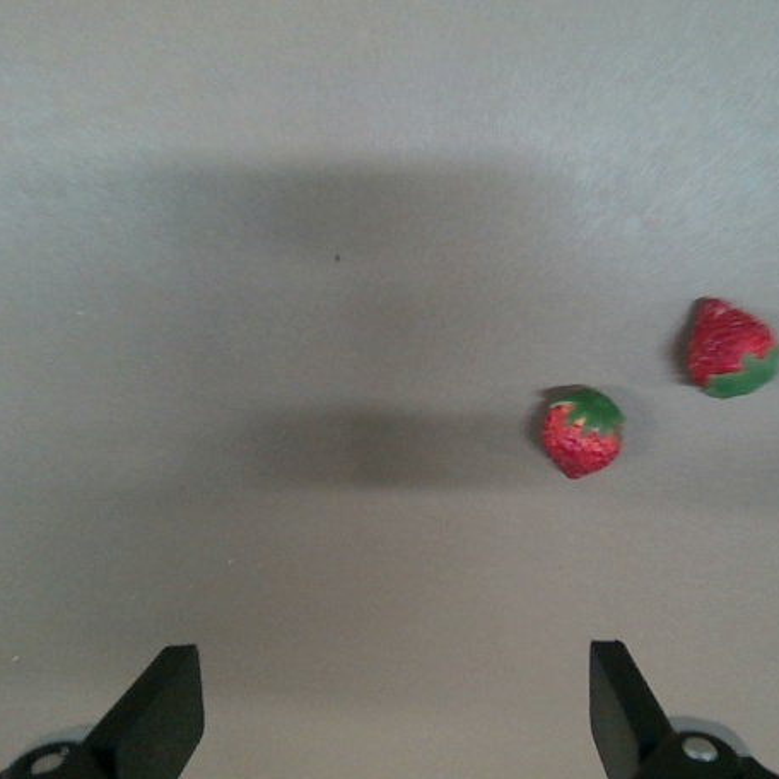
Question: What distance lies between the strawberry at (733, 354) and the tips of the gripper in millimetres? A rough figure will do.
Answer: About 159 millimetres

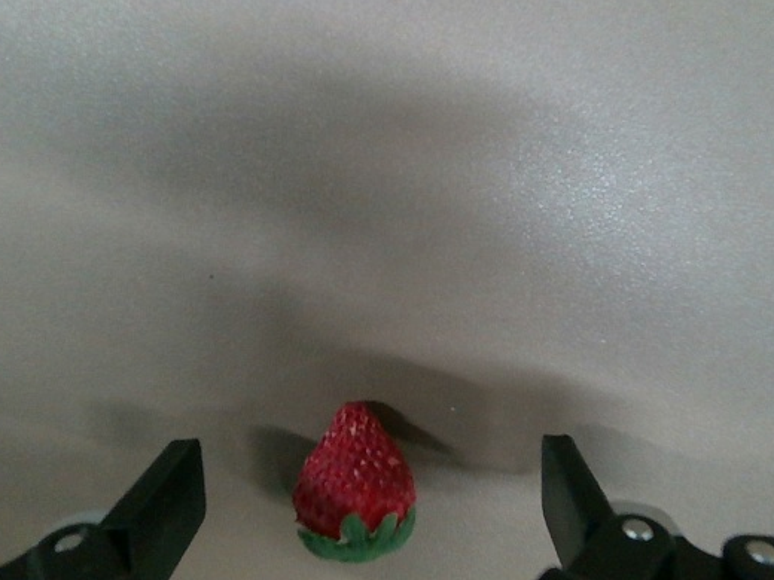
Question: What distance lies between the strawberry at (353, 498) and the tips of the gripper in millimetres? A rough figure will do.
Answer: About 28 millimetres

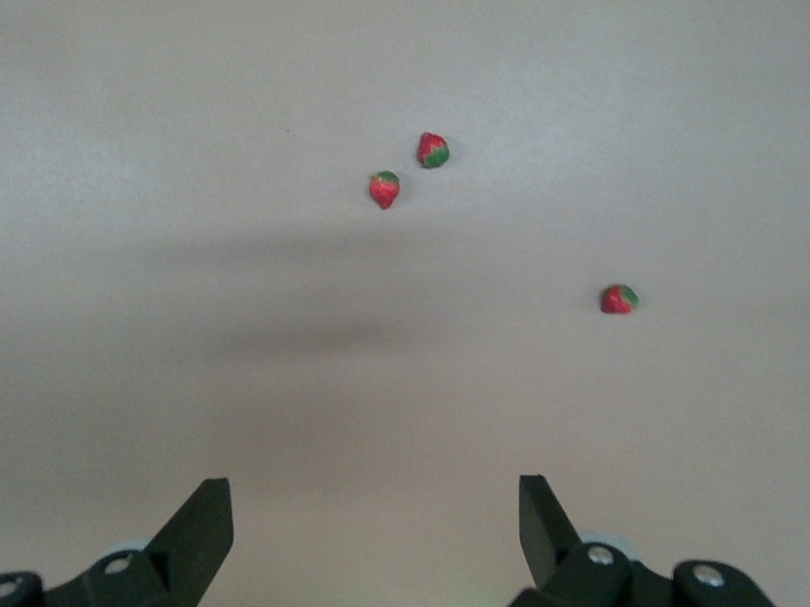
Question: What distance lies between the strawberry at (434, 152) and the tips of the gripper in millimetres? A rough figure will do.
Answer: About 392 millimetres

